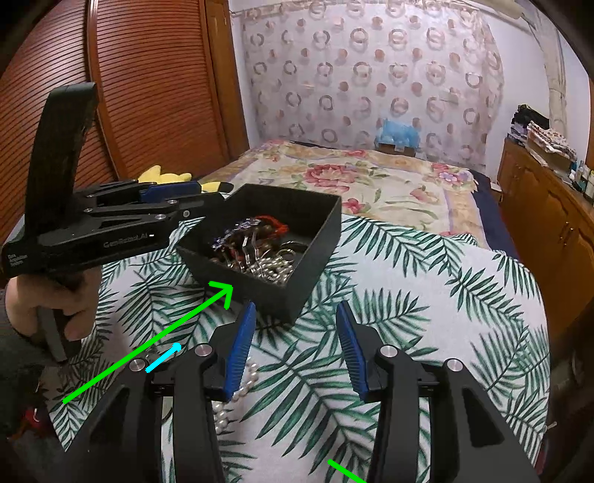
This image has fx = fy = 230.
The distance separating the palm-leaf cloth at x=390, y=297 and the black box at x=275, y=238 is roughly 13.9 cm.
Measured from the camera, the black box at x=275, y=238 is 25.6 cm away.
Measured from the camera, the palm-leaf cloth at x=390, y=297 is 20.0 cm away.
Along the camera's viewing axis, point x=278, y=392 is 15.0 cm out.
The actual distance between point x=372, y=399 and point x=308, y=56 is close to 223.3 cm.
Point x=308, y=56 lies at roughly 145.8 cm from the camera.
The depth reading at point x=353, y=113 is 169.2 cm.
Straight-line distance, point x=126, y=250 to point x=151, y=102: 109.8 cm.
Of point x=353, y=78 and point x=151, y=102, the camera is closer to point x=151, y=102.
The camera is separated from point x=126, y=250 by 10.1 cm.
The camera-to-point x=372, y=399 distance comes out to 6.4 cm.
